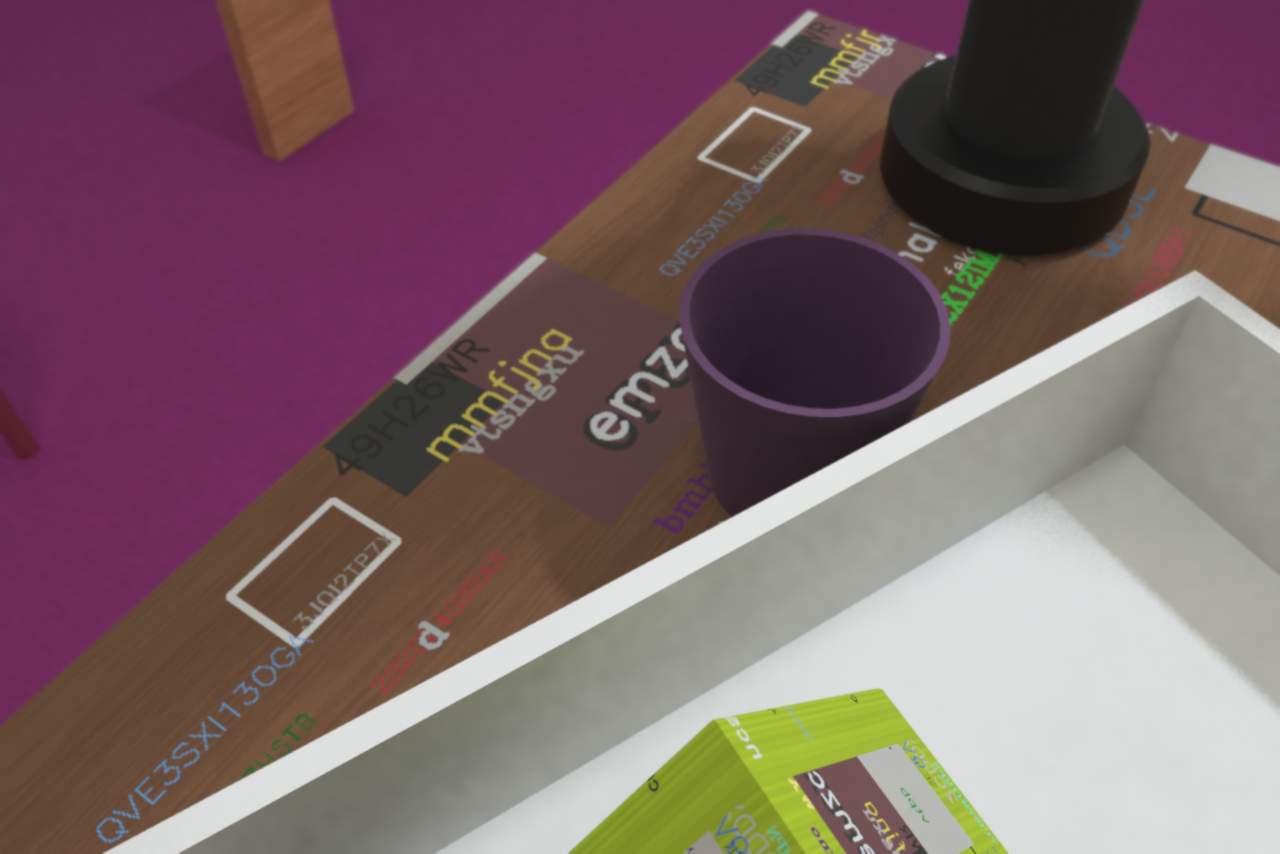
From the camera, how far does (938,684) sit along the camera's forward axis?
1.121ft

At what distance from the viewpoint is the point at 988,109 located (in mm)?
451

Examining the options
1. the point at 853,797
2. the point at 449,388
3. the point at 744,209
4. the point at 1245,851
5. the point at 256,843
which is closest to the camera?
the point at 853,797

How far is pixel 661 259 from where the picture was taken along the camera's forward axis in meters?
0.47

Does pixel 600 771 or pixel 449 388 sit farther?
pixel 449 388

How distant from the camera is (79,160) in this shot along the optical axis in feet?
5.96

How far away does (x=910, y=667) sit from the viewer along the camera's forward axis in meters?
0.35

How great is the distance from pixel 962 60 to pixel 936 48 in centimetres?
169.8

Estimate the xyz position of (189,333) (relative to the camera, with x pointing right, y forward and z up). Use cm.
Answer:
(-62.2, 155.9, 12.9)

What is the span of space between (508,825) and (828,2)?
206.3cm

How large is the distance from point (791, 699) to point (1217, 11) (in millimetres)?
2207

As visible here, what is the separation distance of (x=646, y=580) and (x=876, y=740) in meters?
0.08

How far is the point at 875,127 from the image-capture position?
0.53m

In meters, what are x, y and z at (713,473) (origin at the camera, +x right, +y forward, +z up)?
(0.025, 0.377, -0.016)

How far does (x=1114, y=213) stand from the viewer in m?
0.47

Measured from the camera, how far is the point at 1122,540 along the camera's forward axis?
37.6cm

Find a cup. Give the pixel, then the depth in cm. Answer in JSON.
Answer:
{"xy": [806, 353], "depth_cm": 39.4}

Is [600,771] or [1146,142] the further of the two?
[1146,142]
